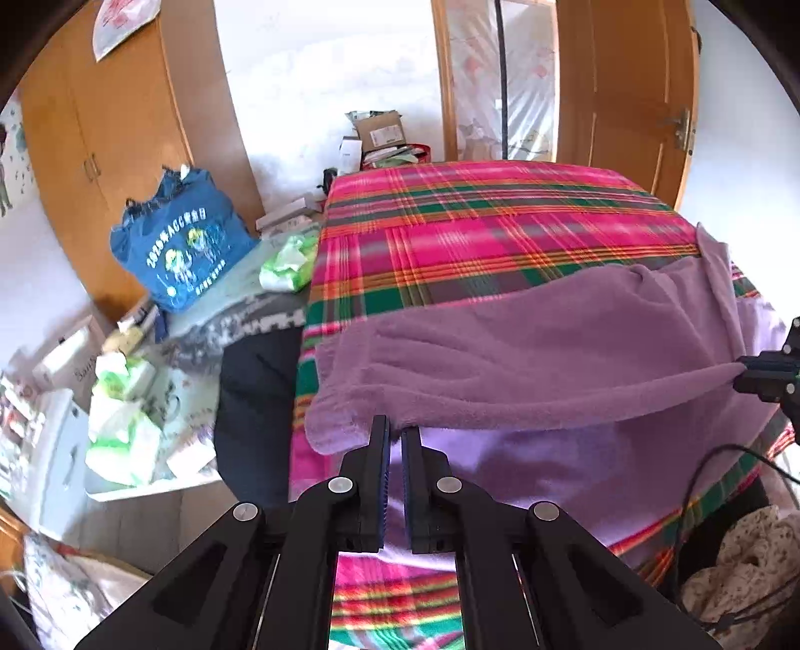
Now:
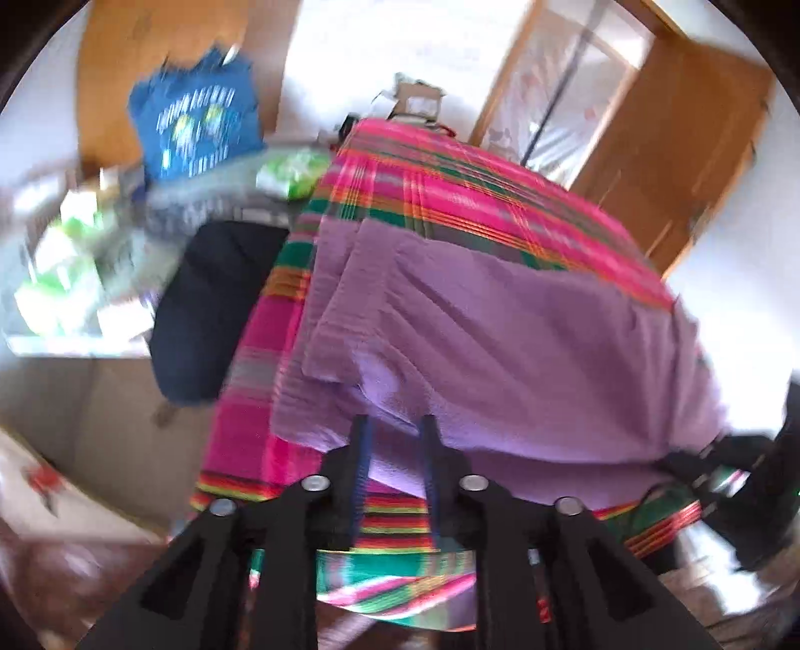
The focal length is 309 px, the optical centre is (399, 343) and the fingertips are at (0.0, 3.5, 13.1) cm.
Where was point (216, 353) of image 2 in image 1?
[278, 465]
